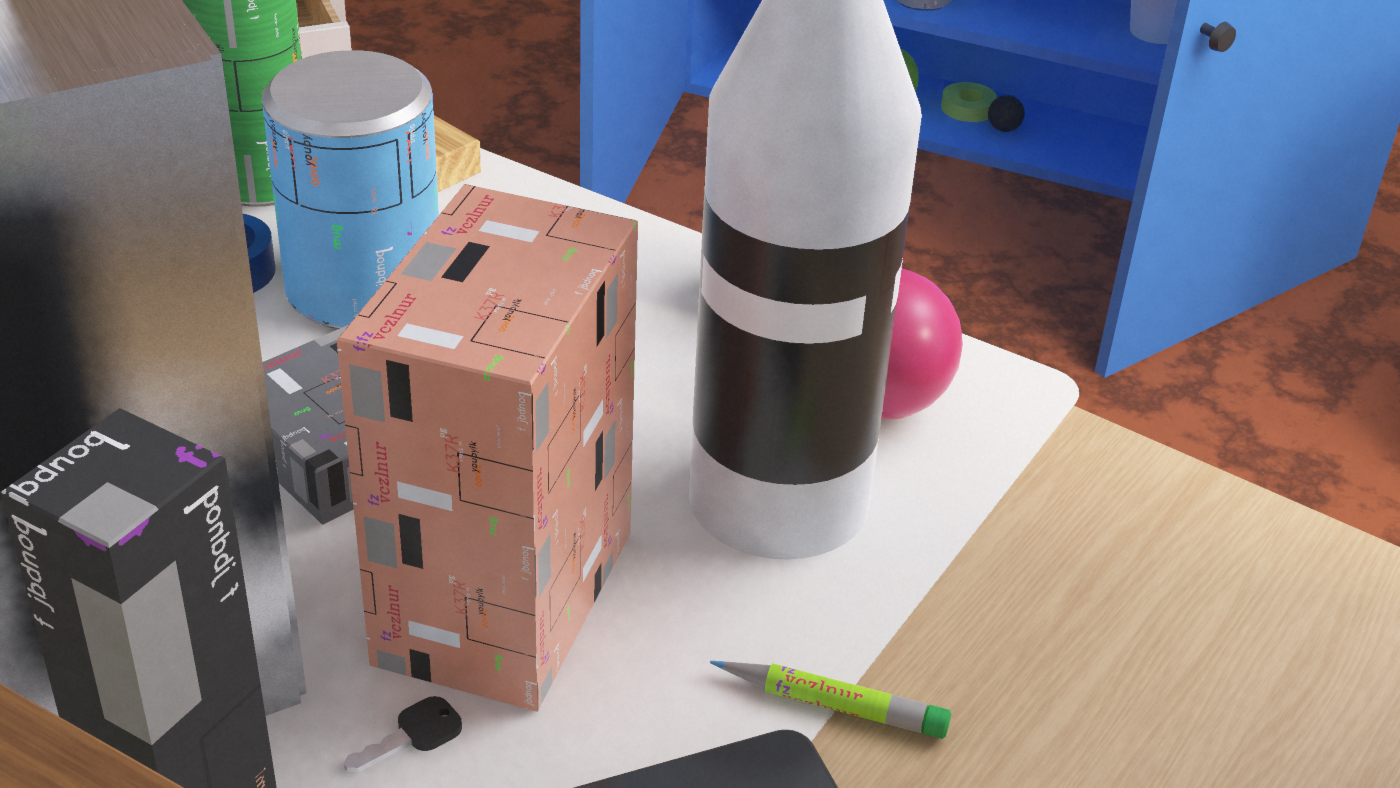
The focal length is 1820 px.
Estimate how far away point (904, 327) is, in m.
0.763
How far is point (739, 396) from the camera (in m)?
0.691
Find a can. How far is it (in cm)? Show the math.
Position in the image: (348, 175)
Endpoints: (274, 197), (436, 177)
Apparent size = √((436 − 274)² + (197 − 177)²) = 163 px
Actual size ≈ 7.2 cm
Depth = focal length × actual size / apparent size = 1820 × 7.2 / 163 = 80.4 cm
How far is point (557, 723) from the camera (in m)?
0.661
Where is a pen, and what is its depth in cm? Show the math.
Position in the image: (843, 697)
Endpoints: (710, 661), (948, 725)
Apparent size = √((948 − 710)² + (725 − 661)²) = 246 px
Actual size ≈ 9.1 cm
Depth = focal length × actual size / apparent size = 1820 × 9.1 / 246 = 67.3 cm
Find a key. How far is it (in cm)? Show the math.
Position in the image: (412, 731)
Endpoints: (344, 766), (454, 711)
Apparent size = √((454 − 344)² + (766 − 711)²) = 123 px
Actual size ≈ 4.5 cm
Depth = focal length × actual size / apparent size = 1820 × 4.5 / 123 = 66.6 cm
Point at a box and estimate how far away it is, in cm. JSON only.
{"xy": [492, 440], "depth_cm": 59.0}
